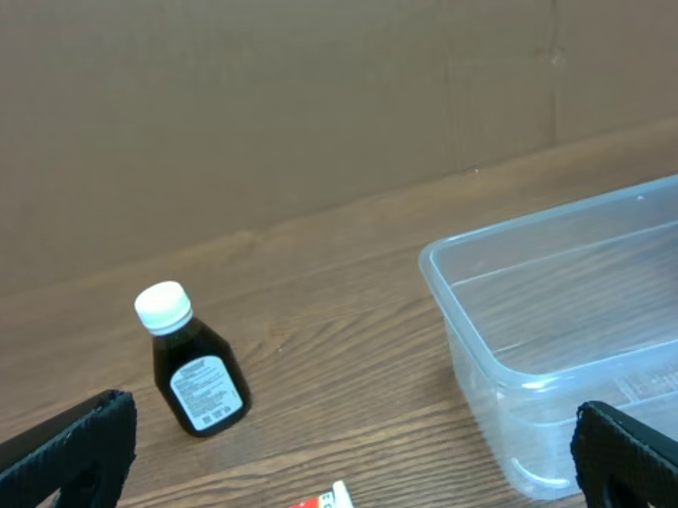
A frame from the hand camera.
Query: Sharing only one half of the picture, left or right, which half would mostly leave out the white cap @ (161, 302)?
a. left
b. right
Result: b
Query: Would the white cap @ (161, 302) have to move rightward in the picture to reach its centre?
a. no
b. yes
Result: b
